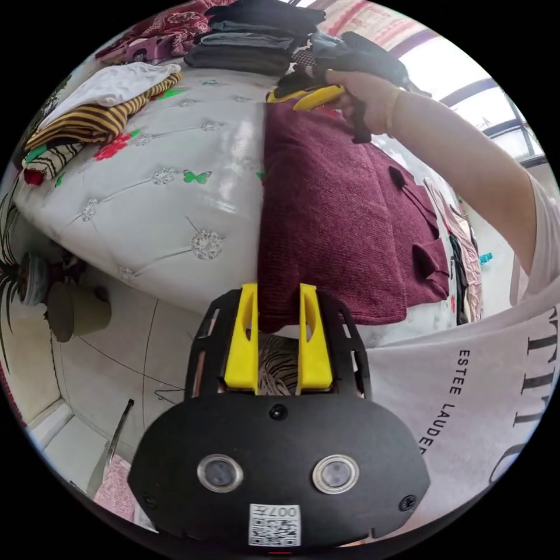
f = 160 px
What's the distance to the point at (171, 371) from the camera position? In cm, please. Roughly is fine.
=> ~80cm.
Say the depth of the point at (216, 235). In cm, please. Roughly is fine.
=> ~17cm.
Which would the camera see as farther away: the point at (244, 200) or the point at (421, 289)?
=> The point at (421, 289).
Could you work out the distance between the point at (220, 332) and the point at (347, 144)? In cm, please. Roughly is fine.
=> ~41cm.
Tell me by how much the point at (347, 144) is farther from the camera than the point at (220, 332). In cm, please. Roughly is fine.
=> ~18cm.
